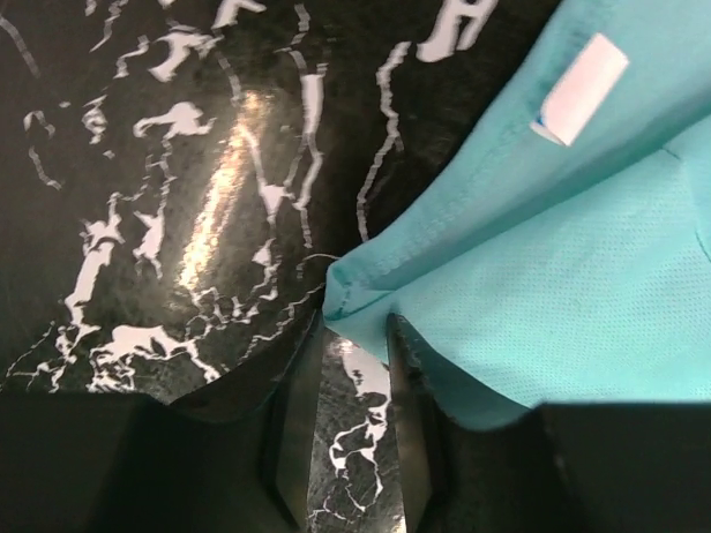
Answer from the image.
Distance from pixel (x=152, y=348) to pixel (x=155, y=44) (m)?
about 0.099 m

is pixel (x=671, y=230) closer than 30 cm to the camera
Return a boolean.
true

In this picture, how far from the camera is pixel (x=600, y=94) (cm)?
about 12.5 cm

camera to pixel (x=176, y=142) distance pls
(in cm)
about 13.6 cm

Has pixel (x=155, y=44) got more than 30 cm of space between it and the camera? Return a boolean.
false

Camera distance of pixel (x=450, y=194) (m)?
about 0.137 m

